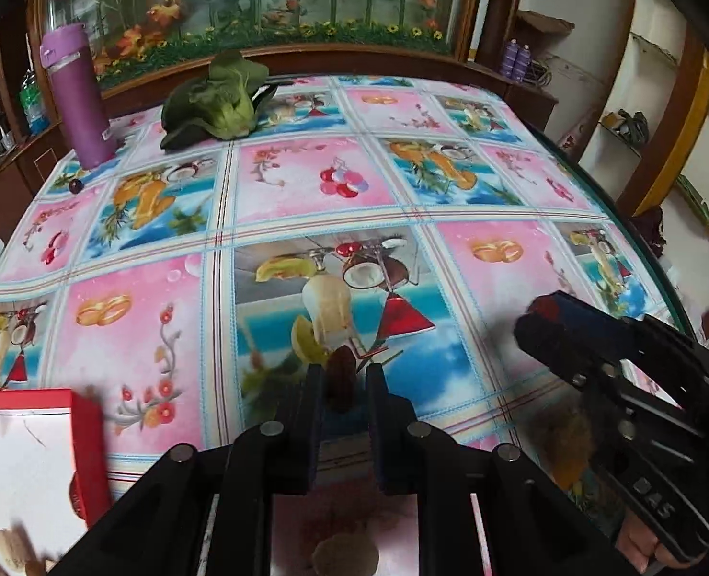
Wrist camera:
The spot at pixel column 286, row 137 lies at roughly 28 cm from the camera.
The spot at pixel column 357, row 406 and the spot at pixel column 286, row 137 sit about 27 cm from each other.
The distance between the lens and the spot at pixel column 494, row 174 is 28 cm.
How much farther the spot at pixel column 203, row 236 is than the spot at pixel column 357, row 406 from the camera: 5 cm.
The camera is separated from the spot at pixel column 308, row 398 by 9 cm.
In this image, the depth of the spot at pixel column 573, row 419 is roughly 13 cm.
